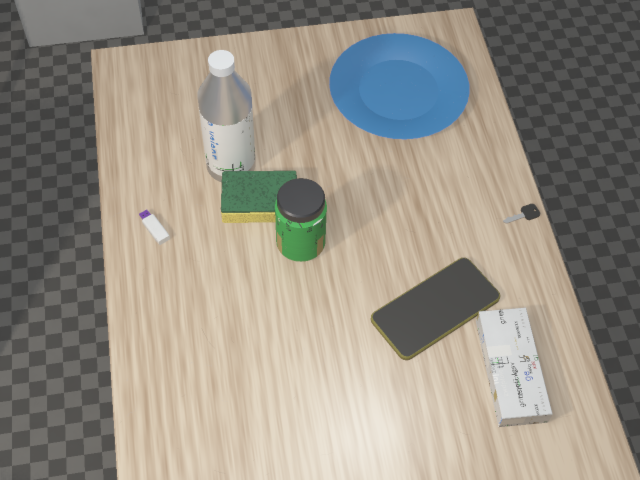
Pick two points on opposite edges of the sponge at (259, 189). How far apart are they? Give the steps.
Physical size ≈ 6.7 cm
Endpoints: (259, 171), (259, 222)
Size in pixels = 222 - 171 = 51 px
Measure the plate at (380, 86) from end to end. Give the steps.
Physical size ≈ 19.3 cm
Endpoints: (329, 86), (468, 86)
Size in pixels = 468 - 329 = 139 px
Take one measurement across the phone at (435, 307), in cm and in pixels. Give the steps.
Physical size ≈ 7.4 cm
Endpoints: (419, 283), (451, 332)
Size in pixels = sqrt((451 - 419)^2 + (332 - 283)^2) = 59 px
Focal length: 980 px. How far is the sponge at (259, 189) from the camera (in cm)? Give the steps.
Distance = focal length * physical size / size in pixels = 980 * 6.7 / 51 = 128.7 cm
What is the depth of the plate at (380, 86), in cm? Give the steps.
Distance = focal length * physical size / size in pixels = 980 * 19.3 / 139 = 136.1 cm
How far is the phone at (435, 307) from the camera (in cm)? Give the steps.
Distance = focal length * physical size / size in pixels = 980 * 7.4 / 59 = 122.9 cm
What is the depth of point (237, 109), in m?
1.164
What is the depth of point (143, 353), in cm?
114.4
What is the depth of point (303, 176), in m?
1.287
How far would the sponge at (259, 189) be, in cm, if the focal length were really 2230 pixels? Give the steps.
Distance = focal length * physical size / size in pixels = 2230 * 6.7 / 51 = 293.0 cm
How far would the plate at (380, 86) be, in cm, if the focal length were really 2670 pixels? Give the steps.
Distance = focal length * physical size / size in pixels = 2670 * 19.3 / 139 = 370.7 cm
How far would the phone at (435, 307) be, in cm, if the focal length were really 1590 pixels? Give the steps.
Distance = focal length * physical size / size in pixels = 1590 * 7.4 / 59 = 199.4 cm
